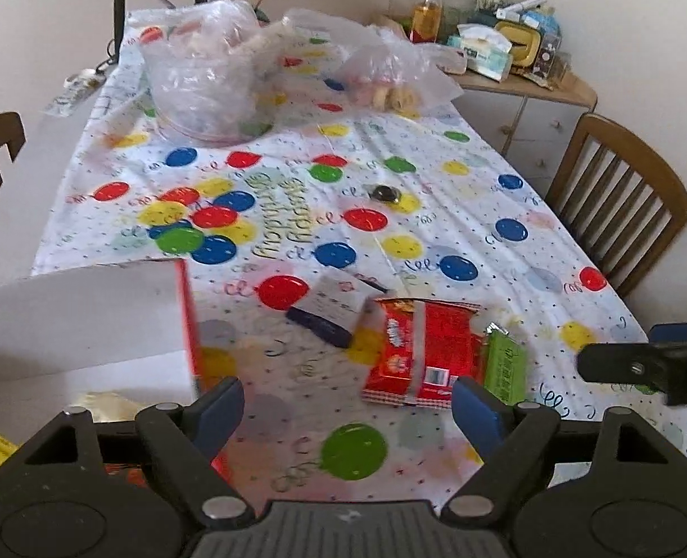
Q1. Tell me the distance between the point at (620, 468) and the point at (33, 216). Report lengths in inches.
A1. Approximately 21.6 inches.

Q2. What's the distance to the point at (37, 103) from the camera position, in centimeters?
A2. Approximately 73.6 centimeters.

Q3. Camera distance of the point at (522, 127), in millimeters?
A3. Approximately 932 millimeters.

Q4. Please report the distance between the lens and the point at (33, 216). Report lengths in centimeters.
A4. Approximately 39.7 centimeters.

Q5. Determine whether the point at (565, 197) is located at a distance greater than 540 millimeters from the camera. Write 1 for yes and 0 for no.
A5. 1

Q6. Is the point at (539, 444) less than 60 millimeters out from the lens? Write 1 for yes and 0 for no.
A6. 0

